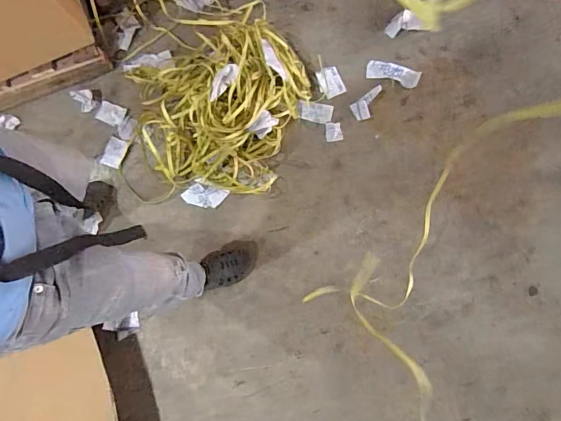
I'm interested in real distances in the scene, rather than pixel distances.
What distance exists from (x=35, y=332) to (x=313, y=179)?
100.8 centimetres

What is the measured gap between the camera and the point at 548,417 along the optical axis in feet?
3.861

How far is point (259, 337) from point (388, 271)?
0.479m

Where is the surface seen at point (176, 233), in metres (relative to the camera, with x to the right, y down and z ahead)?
(-0.369, 0.080, 1.422)

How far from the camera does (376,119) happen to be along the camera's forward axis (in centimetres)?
140.2

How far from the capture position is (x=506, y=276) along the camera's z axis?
127.5cm

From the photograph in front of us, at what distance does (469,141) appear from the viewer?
1.360 meters

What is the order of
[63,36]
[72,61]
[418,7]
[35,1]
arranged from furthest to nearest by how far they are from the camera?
[72,61]
[63,36]
[35,1]
[418,7]

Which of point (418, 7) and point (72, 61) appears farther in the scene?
point (72, 61)

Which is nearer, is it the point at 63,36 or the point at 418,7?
the point at 418,7

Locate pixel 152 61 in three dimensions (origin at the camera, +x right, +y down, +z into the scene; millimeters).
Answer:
(-478, -560, 1484)

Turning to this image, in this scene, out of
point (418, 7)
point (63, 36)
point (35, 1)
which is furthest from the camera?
point (63, 36)

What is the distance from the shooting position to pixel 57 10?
122.4 cm

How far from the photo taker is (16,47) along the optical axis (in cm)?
128.5

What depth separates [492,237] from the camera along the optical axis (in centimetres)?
130.7

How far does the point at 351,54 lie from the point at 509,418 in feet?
4.378

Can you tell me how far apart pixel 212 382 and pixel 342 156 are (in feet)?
2.889

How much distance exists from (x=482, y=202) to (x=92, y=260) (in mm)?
1234

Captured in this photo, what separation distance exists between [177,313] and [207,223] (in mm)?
324

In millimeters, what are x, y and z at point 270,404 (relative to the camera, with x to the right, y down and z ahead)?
(-31, 629, 1295)

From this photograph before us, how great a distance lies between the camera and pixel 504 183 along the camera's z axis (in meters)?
1.350

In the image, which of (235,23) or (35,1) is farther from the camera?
(235,23)

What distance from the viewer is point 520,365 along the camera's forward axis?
1.227 metres
